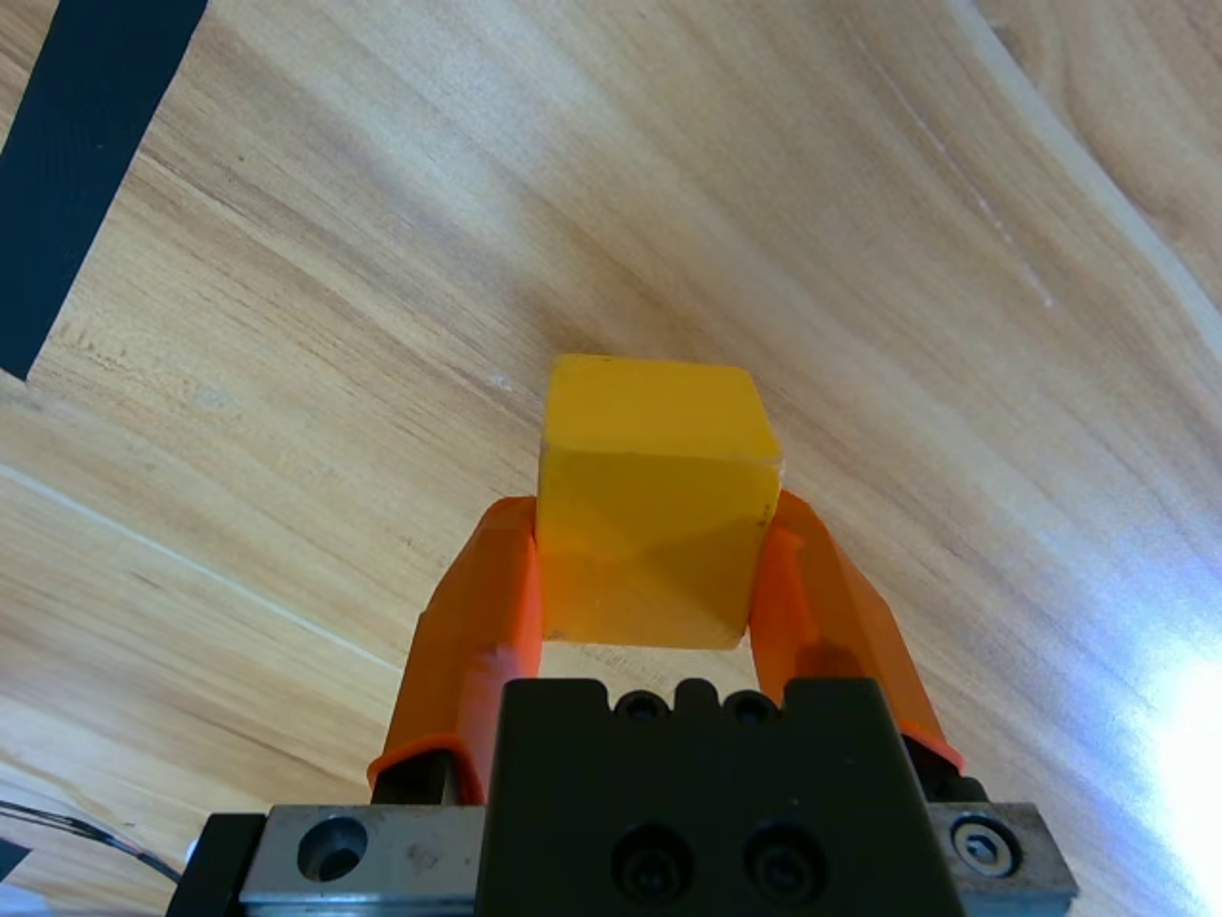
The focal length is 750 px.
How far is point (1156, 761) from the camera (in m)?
0.26
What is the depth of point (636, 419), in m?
0.13
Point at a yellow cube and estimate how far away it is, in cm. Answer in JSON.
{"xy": [659, 463], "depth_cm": 11.9}
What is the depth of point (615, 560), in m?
0.13
